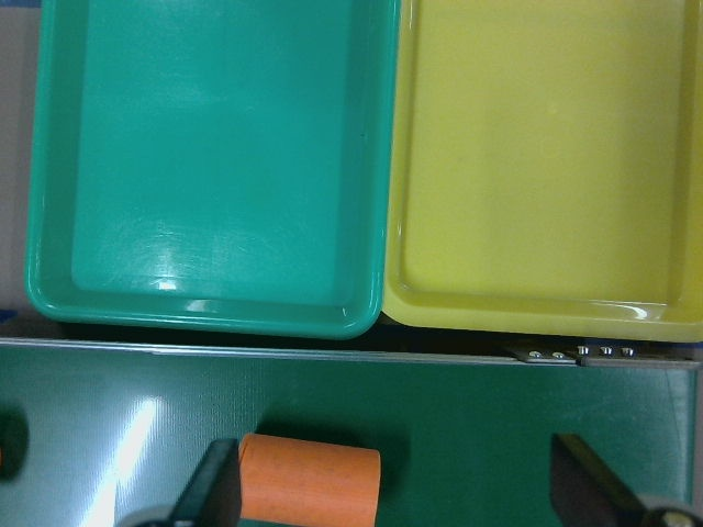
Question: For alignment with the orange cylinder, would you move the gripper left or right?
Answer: That's left.

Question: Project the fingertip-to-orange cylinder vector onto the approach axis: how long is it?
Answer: 0.114 m more.

